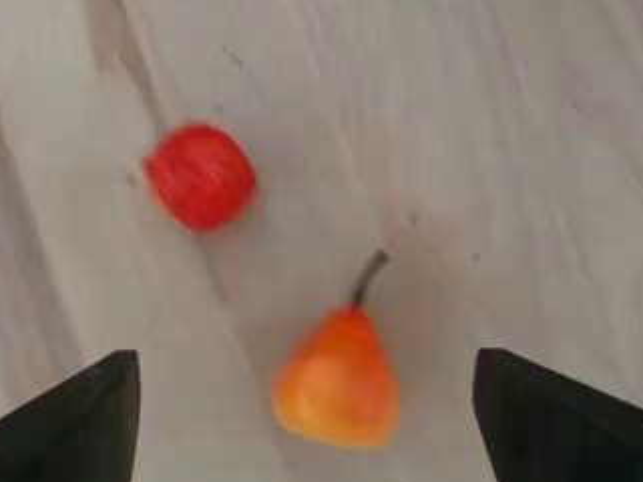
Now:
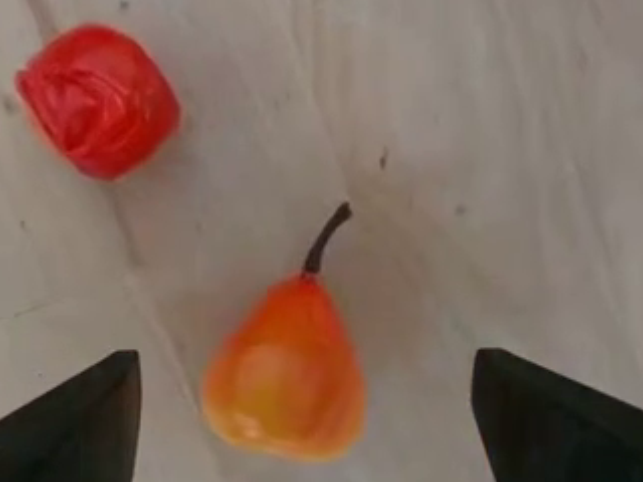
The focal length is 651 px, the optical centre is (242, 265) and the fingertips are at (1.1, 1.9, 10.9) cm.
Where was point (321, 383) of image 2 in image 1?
[363, 387]
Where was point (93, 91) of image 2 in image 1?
[197, 170]
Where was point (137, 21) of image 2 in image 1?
[227, 118]
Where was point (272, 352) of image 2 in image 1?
[325, 363]
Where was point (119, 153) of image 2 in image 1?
[213, 215]
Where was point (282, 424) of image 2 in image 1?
[333, 422]
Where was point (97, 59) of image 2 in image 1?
[201, 148]
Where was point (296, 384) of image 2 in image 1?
[343, 388]
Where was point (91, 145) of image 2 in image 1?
[193, 210]
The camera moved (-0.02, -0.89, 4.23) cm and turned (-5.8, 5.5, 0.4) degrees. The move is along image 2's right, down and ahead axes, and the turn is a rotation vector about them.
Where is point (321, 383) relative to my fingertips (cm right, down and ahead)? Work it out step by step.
Match in image 1: (363, 387)
Lens distortion: small
Without the rotation = (363, 387) rotated by (5.8, -5.5, -0.4) degrees = (299, 318)
Parallax in y = 318 - 383 = -65 px
Pixels from centre = 318 - 265 = 53 px
Depth = (focal length * move down - pixels from centre * move ahead) / parallax = (651 * (-0.89) - 53 * 4.23) / (-65) = (-579.39 - 224.19) / (-65) = -803.58 / (-65) = 12.4 cm
Right of the camera = (x - centre x) * depth / focal length = (321 - 242) * 12.4 / 651 = 1.5 cm
Down from the camera = (y - centre y) * depth / focal length = (383 - 265) * 12.4 / 651 = 2.2 cm
Offset = (right, down, depth) - fingertips = (1.5, 2.2, 12.4) - (1.1, 1.9, 10.9) = (0.4, 0.3, 1.5) cm
Between the fingers? maybe
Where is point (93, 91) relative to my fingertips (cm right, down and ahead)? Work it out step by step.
Match in image 1: (197, 170)
Lens distortion: small
Without the rotation = (197, 170) rotated by (5.8, -5.5, -0.4) degrees = (131, 100)
Parallax in x = 131 - 93 = 38 px
Pixels from centre = 131 - 242 = -111 px
Depth = (focal length * move right - pixels from centre * move ahead) / parallax = (651 * (-0.02) - (-111) * 4.23) / 38 = (-13.02 - (-469.53)) / 38 = 456.51 / 38 = 12.0 cm
Right of the camera = (x - centre x) * depth / focal length = (93 - 242) * 12.0 / 651 = -2.7 cm
Down from the camera = (y - centre y) * depth / focal length = (91 - 265) * 12.0 / 651 = -3.2 cm
Offset = (right, down, depth) - fingertips = (-2.7, -3.2, 12.0) - (1.1, 1.9, 10.9) = (-3.8, -5.1, 1.1) cm
Between the fingers? no
